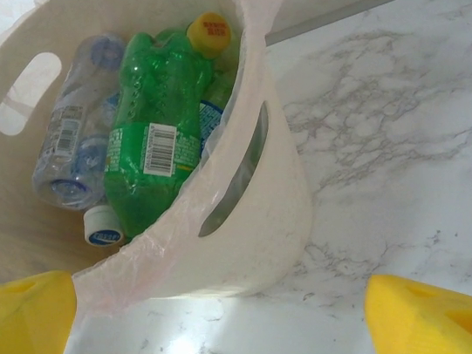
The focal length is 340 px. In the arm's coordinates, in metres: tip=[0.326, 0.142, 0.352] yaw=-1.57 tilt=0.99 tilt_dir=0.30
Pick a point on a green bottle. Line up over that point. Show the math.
Green bottle: pixel (153, 139)
Where the gripper would land: (350, 332)
Error right in the image ≈ -0.069 m
Error up in the image ≈ 0.095 m
Image right, in the arm's axes = (cos(yaw), sin(yaw)) = (cos(-1.57), sin(-1.57)) = (0.001, -1.000)
Image up, in the arm's axes = (-sin(yaw), cos(yaw)) = (1.000, 0.001)
Move = error right · image right + error up · image up = -0.069 · (0.001, -1.000) + 0.095 · (1.000, 0.001) = (0.095, 0.069) m
Goal = tip + move = (0.326, 0.142) + (0.095, 0.069) = (0.421, 0.211) m
Distance to move = √(0.095² + 0.069²) = 0.117 m
Lined up before the move (within 0.02 m)? 0.117 ≥ 0.02, so no
